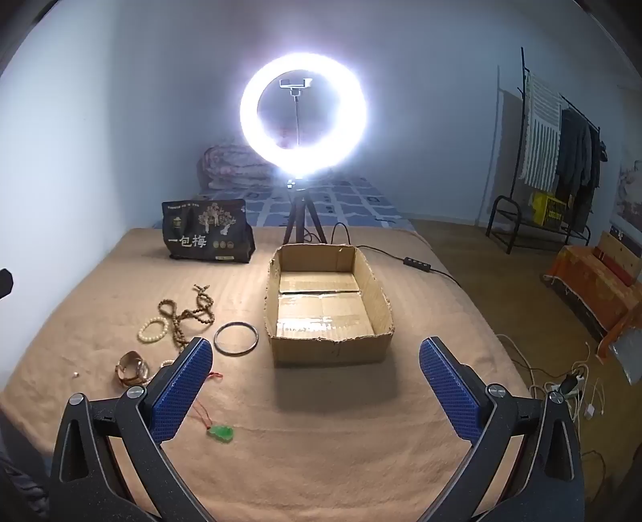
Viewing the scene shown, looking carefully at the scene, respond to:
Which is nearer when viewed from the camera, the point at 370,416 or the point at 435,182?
the point at 370,416

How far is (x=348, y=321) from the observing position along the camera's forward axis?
15.77 inches

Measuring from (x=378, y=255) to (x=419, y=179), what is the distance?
144.6 centimetres

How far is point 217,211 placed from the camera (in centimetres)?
52.0

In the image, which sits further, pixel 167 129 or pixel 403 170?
pixel 403 170

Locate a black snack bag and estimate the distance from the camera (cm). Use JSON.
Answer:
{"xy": [207, 237], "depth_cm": 54.3}

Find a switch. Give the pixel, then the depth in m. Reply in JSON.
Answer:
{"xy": [417, 263], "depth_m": 0.566}

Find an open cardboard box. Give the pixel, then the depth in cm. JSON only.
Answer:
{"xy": [288, 349], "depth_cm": 29.5}

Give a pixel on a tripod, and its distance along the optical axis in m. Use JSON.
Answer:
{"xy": [300, 217], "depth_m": 0.544}

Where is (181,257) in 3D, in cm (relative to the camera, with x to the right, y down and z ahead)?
(-34.5, -2.5, 56.9)

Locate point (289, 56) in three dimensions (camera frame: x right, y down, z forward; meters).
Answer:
(-0.053, -0.422, 0.358)

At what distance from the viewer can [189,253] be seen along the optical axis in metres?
0.557

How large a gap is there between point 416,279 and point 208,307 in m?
0.437

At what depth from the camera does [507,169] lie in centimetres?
160.5

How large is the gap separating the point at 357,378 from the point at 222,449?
0.199 m

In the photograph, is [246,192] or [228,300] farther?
[246,192]

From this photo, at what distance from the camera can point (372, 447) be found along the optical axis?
0.222 m

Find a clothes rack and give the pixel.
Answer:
(561, 160)

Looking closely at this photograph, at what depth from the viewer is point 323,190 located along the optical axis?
124.3cm

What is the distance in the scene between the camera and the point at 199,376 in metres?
0.089

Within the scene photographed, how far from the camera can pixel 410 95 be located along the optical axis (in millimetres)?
1378

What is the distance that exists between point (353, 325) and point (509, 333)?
0.897 m
